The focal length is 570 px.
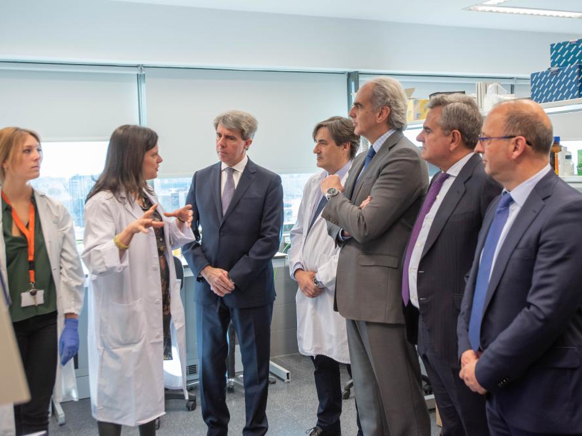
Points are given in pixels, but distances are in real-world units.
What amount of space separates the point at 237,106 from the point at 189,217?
2.58 metres

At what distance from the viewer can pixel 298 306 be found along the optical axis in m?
3.05

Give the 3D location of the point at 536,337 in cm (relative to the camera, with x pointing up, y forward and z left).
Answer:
(-32, 151, -65)

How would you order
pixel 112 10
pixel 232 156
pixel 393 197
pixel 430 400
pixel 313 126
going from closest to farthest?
1. pixel 393 197
2. pixel 232 156
3. pixel 430 400
4. pixel 112 10
5. pixel 313 126

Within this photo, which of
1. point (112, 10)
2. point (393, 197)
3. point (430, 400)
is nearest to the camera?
point (393, 197)

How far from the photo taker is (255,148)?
5.00m

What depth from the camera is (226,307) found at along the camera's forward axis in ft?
9.20

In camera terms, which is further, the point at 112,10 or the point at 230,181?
the point at 112,10

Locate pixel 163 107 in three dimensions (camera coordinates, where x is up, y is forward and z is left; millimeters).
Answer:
(897, 4617, 1032)

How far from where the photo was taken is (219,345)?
2785 mm

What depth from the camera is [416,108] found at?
12.7ft

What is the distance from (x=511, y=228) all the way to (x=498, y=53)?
5.09 meters

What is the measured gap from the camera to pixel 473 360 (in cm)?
171

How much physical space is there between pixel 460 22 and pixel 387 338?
14.8ft

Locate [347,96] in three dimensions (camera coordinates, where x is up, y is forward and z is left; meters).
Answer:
(1.15, 5.40, -0.53)

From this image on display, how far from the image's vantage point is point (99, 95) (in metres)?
4.41

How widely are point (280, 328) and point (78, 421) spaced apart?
1.72 meters

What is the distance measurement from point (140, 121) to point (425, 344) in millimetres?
3301

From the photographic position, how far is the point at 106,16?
14.2 ft

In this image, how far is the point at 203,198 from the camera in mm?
2845

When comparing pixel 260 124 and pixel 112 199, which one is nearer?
pixel 112 199

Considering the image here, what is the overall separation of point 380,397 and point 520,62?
510 cm

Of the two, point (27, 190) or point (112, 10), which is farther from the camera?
point (112, 10)
